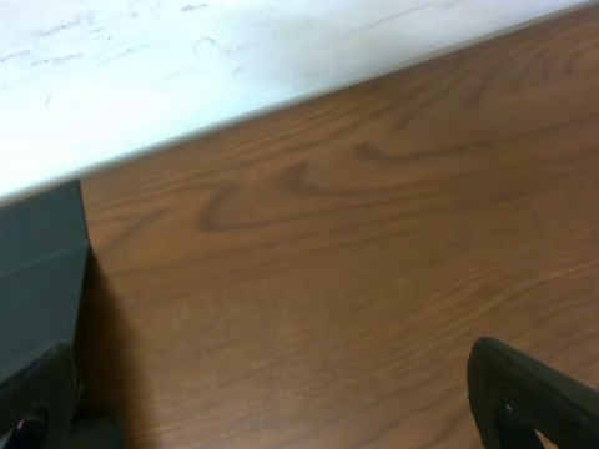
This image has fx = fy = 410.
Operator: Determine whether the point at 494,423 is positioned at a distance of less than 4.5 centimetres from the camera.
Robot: No.
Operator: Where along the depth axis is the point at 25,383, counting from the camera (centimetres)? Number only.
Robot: 8
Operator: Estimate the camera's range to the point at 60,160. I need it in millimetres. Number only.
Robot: 410
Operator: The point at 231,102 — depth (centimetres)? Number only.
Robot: 41
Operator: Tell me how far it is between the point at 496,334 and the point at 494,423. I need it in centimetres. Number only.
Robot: 29
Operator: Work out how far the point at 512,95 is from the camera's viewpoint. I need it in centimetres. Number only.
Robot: 40
